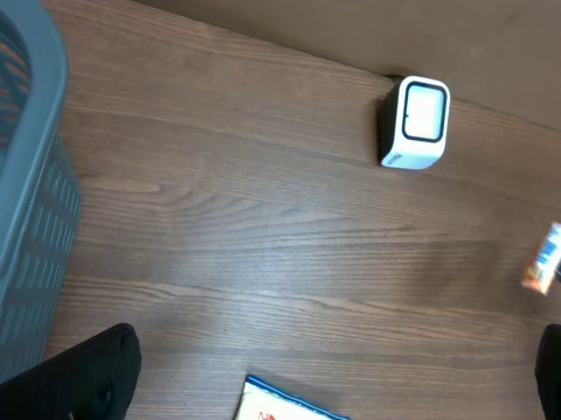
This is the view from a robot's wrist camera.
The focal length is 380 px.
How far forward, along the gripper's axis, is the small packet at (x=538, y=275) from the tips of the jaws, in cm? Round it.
Approximately 25 cm.
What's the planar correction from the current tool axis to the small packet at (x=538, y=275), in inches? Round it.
Right 8 in; down 6 in.
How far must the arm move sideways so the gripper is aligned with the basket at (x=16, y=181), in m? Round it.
Left 0.17 m.
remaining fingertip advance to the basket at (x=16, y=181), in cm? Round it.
Approximately 12 cm.
